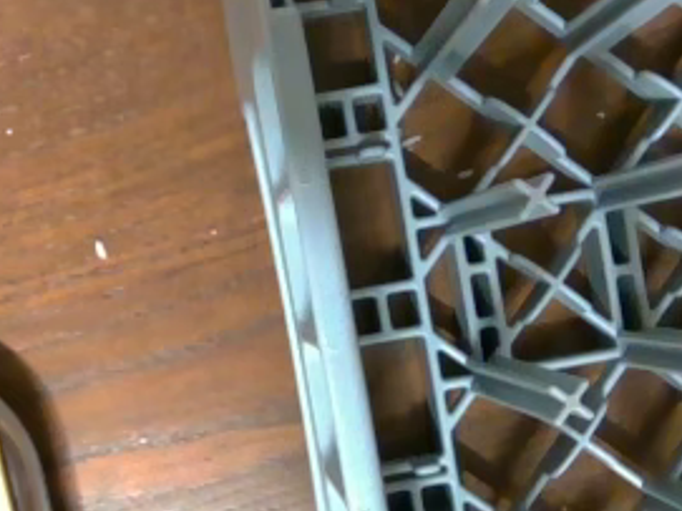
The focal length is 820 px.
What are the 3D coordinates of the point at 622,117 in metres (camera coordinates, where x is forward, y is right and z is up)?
(0.299, 0.098, 0.048)

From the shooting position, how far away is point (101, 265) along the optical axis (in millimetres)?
286

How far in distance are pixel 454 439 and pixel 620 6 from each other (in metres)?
0.15

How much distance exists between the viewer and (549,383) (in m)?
0.22

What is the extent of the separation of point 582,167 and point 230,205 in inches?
4.91

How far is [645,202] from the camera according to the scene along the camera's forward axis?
0.968ft

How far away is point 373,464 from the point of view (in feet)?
0.63

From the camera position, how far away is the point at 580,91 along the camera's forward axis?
0.978 ft

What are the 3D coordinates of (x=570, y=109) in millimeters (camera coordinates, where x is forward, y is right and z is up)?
(298, 80, 51)

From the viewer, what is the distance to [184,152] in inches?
11.46

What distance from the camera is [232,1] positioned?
0.27 metres

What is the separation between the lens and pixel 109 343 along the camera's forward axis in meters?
0.28

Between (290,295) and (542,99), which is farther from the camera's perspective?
(542,99)

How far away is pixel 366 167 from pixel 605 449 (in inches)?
4.97

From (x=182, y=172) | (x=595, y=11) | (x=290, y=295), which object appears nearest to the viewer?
(x=290, y=295)

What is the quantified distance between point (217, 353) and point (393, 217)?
79 millimetres

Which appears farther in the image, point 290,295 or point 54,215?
point 54,215

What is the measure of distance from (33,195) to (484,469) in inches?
7.39

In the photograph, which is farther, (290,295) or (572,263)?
(572,263)

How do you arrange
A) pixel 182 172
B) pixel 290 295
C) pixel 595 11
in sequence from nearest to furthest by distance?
pixel 290 295 < pixel 595 11 < pixel 182 172

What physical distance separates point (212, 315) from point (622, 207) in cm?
14.5

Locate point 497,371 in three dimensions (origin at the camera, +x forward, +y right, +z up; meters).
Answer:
(0.262, 0.049, -0.037)

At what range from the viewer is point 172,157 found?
291 mm
